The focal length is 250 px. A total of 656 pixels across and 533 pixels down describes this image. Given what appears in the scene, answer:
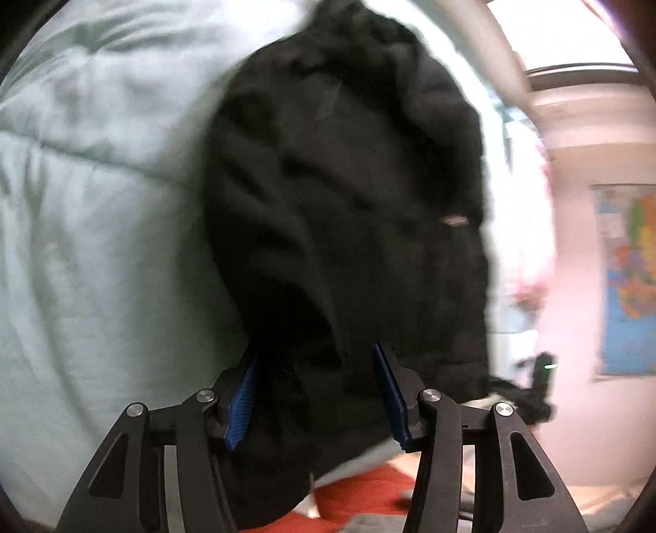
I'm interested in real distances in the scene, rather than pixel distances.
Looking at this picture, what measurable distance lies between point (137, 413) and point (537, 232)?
3.537 feet

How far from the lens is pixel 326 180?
156 millimetres

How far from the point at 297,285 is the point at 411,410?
6.8cm

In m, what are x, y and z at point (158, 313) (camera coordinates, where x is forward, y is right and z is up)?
(0.108, -0.084, -0.017)

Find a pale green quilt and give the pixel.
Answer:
[94,213]

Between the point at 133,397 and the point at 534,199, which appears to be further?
the point at 534,199

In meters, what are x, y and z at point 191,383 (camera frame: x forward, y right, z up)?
(0.115, -0.071, -0.056)

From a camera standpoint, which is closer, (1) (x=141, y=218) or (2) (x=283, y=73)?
(1) (x=141, y=218)

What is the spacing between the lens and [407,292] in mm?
208

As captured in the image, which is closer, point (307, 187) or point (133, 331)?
point (133, 331)

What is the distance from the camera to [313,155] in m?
0.15

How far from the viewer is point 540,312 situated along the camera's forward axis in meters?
0.76

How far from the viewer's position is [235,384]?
8.3cm

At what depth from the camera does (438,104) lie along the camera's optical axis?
0.22 m

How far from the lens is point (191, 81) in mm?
112

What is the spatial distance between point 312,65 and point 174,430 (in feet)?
0.82

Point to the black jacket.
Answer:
[349, 197]

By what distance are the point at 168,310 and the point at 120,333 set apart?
0.098ft

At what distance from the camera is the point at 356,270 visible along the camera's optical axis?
0.568 feet
